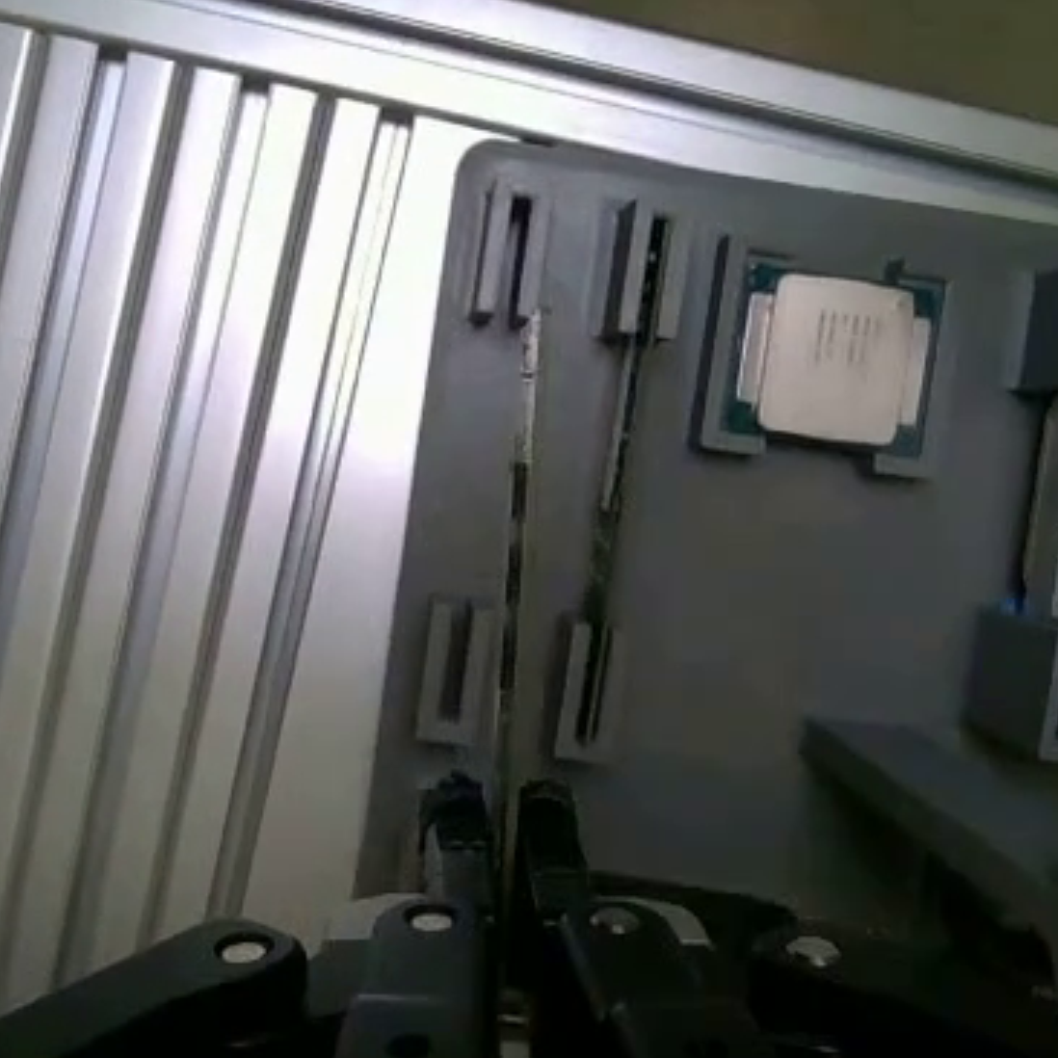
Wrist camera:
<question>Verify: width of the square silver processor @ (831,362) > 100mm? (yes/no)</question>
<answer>no</answer>
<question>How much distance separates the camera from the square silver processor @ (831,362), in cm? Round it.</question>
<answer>30cm</answer>
